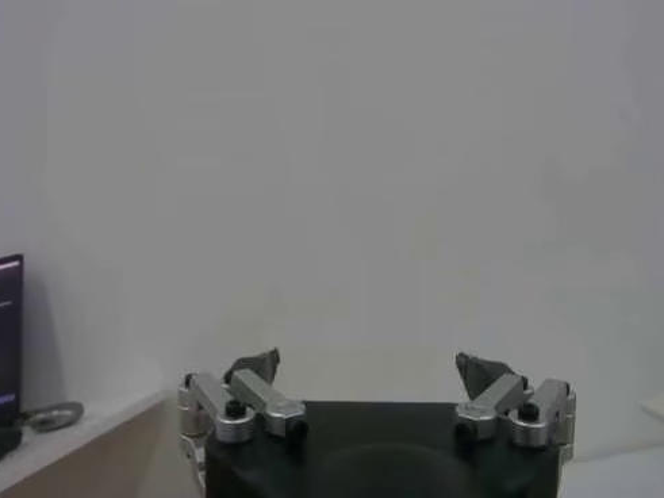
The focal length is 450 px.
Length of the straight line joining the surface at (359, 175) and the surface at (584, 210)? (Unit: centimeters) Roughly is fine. 31
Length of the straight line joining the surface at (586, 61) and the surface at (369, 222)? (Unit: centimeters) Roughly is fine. 36
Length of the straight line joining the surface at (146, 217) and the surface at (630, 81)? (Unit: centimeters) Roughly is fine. 71
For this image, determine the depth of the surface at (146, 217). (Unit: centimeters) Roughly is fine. 70
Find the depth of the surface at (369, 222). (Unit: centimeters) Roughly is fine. 63
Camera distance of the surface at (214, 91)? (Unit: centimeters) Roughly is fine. 68
